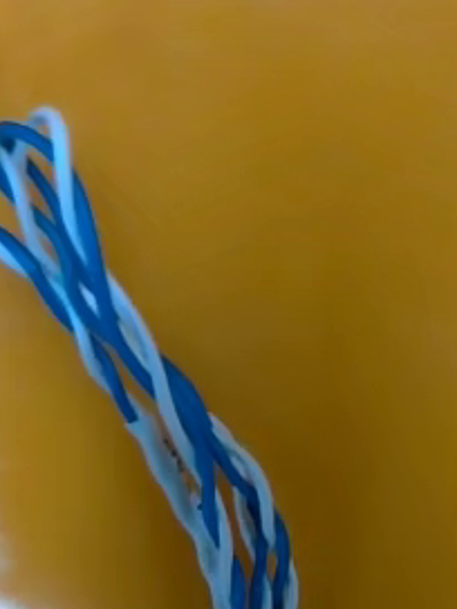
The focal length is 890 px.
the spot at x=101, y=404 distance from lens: 86 millimetres
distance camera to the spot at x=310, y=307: 81 millimetres
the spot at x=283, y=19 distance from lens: 75 millimetres
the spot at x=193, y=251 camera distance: 81 millimetres
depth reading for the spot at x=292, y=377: 83 millimetres
